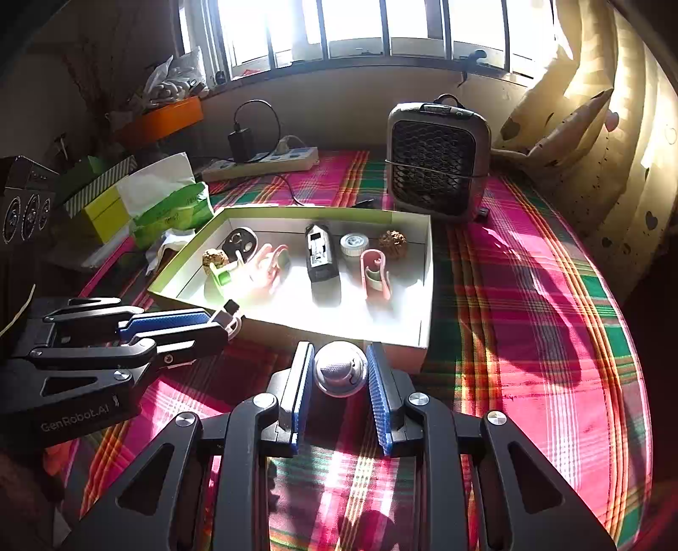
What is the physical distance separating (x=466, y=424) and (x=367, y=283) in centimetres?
16.0

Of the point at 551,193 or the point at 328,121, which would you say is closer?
the point at 551,193

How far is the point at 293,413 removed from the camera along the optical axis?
7.5 cm

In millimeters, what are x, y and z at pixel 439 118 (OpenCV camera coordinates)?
(101, -164, 204)

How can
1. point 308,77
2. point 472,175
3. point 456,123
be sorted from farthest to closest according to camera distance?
point 308,77 → point 472,175 → point 456,123

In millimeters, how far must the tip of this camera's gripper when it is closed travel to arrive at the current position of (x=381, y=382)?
43

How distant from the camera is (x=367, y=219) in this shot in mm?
254

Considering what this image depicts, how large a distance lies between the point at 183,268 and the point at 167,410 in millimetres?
147

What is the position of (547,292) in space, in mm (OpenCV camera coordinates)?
(206, 7, 193)

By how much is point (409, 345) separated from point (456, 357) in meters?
0.056

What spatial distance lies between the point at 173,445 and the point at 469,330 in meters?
0.196

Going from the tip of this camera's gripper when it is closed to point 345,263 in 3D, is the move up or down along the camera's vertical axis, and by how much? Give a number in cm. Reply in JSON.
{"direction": "up", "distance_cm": 5.6}

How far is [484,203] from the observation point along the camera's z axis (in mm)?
316

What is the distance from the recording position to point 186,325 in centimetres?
13.4

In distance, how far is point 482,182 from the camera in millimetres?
226

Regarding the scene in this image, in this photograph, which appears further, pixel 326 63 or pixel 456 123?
pixel 326 63

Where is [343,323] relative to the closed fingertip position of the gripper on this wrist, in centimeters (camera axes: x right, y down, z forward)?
(0.4, -0.7, 6.9)

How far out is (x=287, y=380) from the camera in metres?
0.091

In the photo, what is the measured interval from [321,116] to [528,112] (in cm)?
45.5

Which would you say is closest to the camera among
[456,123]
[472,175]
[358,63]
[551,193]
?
[456,123]

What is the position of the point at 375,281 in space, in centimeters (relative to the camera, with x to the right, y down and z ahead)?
(3.1, -0.2, 20.9)

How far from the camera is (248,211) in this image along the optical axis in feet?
0.937

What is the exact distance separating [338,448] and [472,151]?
0.272m

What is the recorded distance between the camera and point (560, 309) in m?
0.177

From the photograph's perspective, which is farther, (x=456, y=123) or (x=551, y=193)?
(x=551, y=193)

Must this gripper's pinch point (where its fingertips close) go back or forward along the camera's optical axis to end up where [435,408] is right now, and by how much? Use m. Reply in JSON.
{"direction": "back", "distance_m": 0.057}

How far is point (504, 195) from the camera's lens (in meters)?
0.336
